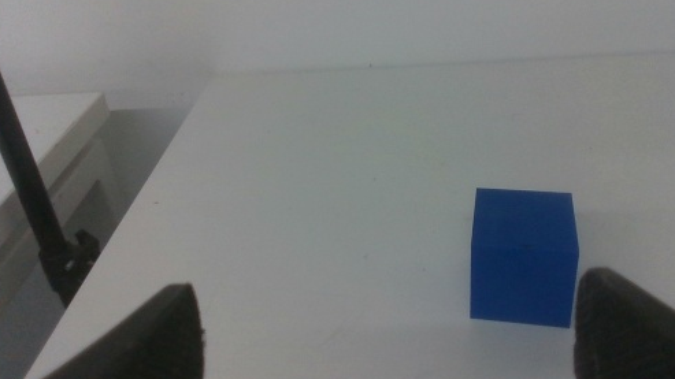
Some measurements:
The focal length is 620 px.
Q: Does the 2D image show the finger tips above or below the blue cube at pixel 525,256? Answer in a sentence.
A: The finger tips appear below the blue cube at pixel 525,256 in the 2D image.
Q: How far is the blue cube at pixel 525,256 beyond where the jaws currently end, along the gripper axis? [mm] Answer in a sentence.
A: In the pointing direction, the distance still to close between the jaws and the blue cube at pixel 525,256 is 165 millimetres.
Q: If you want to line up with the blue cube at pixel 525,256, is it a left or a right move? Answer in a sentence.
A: The lateral correction needed for the blue cube at pixel 525,256 is to the right.
